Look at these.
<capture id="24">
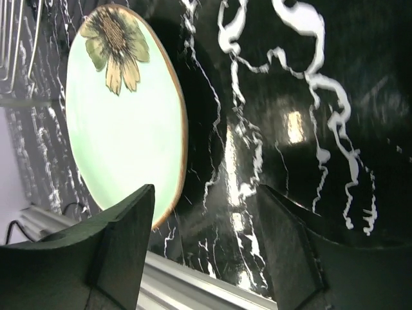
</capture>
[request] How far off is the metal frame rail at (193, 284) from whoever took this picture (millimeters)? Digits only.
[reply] 227
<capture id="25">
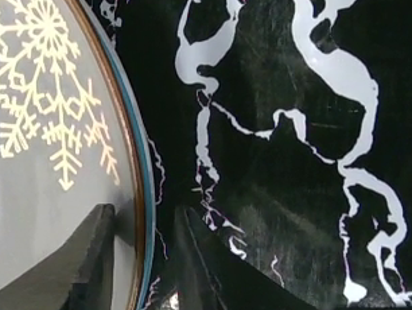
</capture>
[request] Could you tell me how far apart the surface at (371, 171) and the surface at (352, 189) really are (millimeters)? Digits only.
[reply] 8
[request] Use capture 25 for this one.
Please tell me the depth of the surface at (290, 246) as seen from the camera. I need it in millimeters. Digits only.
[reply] 182
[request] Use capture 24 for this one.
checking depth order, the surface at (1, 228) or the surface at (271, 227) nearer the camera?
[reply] surface at (271, 227)
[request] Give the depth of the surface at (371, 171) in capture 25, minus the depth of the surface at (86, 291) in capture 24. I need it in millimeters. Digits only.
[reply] 102
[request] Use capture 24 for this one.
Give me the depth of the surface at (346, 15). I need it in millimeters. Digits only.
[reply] 115
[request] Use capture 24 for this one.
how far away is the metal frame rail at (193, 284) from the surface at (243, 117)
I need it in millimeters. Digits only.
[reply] 159
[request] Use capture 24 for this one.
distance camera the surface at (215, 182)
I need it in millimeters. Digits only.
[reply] 189
